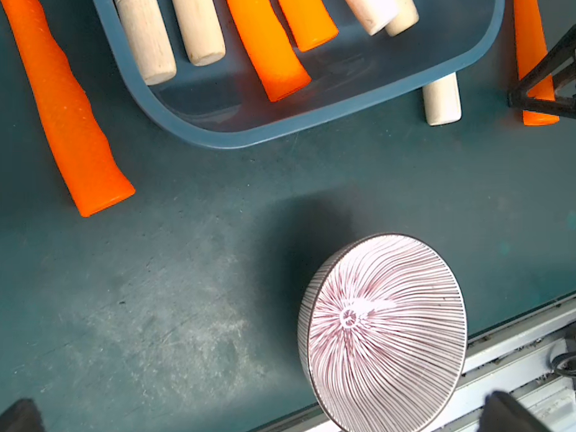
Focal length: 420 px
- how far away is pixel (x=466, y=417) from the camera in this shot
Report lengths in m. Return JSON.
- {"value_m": 0.353}
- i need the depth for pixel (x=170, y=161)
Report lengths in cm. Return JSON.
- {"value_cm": 25.6}
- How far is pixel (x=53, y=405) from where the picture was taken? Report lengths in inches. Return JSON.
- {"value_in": 9.0}
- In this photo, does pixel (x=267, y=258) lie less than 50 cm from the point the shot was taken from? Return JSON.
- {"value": true}
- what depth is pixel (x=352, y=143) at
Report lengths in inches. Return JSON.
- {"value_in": 12.2}
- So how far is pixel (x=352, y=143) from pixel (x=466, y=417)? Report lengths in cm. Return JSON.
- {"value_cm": 22.4}
